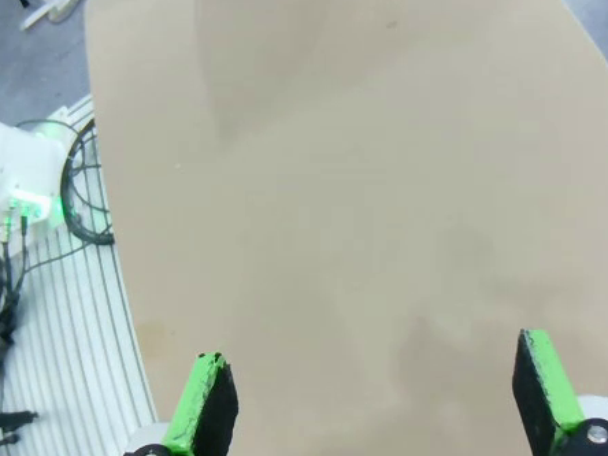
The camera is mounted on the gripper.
Prompt: Given the spot at (x=60, y=8) and the spot at (x=607, y=299), return the one farther from the camera.
Response: the spot at (x=60, y=8)

Prompt: How far is the spot at (x=55, y=407) from the spot at (x=607, y=299) in cm? Roughly is fine.
Response: about 86 cm

Prompt: How far is the spot at (x=285, y=201) from me, looking through this camera in cm? Roughly is fine.
Response: about 52 cm

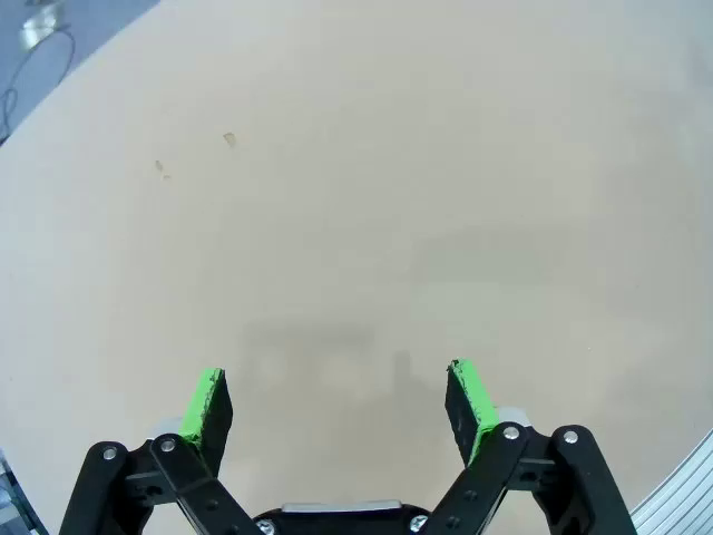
Prompt: Given the spot at (x=490, y=437) and the spot at (x=592, y=21), return the one farther from the camera.
Response: the spot at (x=592, y=21)

Prompt: How far is the spot at (x=490, y=437) from the spot at (x=100, y=171) in cm? Roughly is fine.
Response: about 33 cm

Prompt: How far is the spot at (x=440, y=302) from me, looking through this camera in cm? Roughly is fine.
Response: about 25 cm

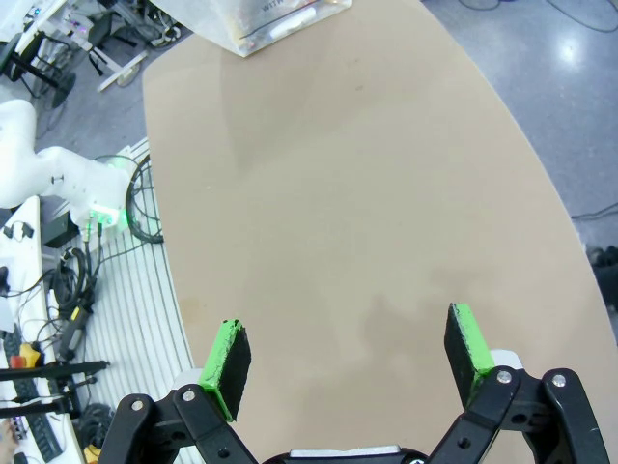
Prompt: Given the spot at (x=389, y=178) and the spot at (x=129, y=75), return the one farther from the camera.
Response: the spot at (x=129, y=75)

Prompt: How far is the spot at (x=50, y=289) from the spot at (x=389, y=178) in cm? Roughly is fine.
Response: about 109 cm

Prompt: How far is the spot at (x=284, y=142) from me, looking through this camera in cm? Roughly is fine.
Response: about 54 cm

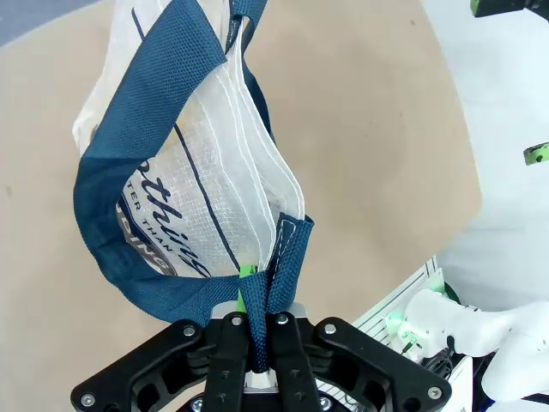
Prompt: Given the spot at (x=474, y=269) and the spot at (x=56, y=392), return the one farther from the camera.
Response: the spot at (x=474, y=269)

Prompt: How far is the spot at (x=440, y=63) from the spot at (x=485, y=182) in cm? Roughly is fine.
Response: about 71 cm

Prompt: How far is the spot at (x=440, y=63) from me, looking through this camera in cm? Roughly is fine.
Response: about 56 cm

